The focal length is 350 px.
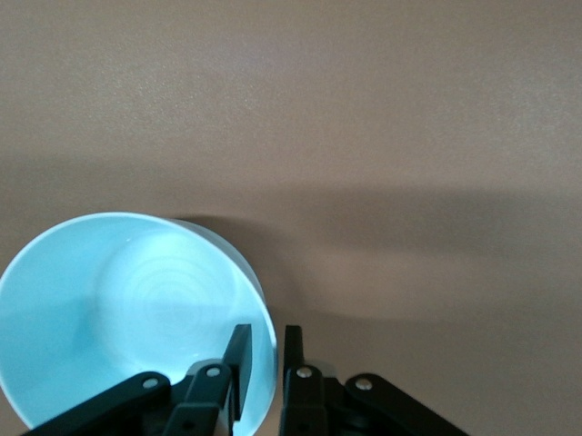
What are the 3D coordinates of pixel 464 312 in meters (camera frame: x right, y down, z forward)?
(0.086, 0.047, 0.177)

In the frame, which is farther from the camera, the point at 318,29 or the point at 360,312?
the point at 360,312

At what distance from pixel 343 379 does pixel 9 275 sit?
0.522 feet

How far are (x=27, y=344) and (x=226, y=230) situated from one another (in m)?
0.100

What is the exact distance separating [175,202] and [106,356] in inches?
3.55

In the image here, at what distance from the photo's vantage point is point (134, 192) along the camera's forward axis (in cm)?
17.4

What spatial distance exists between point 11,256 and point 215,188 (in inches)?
4.60

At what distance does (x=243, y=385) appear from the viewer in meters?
0.140

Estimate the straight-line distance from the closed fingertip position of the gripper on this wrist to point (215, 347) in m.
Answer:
0.037

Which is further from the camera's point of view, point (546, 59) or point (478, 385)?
point (478, 385)

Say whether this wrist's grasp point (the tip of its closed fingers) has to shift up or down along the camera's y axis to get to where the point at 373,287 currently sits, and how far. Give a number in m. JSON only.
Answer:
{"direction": "up", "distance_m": 0.026}

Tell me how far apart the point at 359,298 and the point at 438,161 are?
0.253ft

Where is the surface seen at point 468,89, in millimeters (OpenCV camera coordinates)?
(80, -59, 159)

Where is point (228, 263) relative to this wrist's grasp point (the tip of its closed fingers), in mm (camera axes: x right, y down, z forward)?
(-21, -38, 12)

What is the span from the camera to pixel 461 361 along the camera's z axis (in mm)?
181

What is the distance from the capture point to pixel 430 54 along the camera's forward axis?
0.516 ft

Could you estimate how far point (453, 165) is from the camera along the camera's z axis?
16.5 centimetres

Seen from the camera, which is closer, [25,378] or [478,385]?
[25,378]

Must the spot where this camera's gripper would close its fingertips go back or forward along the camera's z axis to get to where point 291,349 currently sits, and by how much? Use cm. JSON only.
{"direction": "back", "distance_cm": 2.8}

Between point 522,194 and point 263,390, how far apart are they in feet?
0.487

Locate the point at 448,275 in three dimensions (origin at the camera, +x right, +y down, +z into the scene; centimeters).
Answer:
(7.7, 2.8, 17.4)

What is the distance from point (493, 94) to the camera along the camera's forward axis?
0.159 m

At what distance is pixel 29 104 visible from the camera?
6.69 inches

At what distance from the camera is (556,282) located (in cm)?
17.2

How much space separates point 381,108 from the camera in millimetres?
162
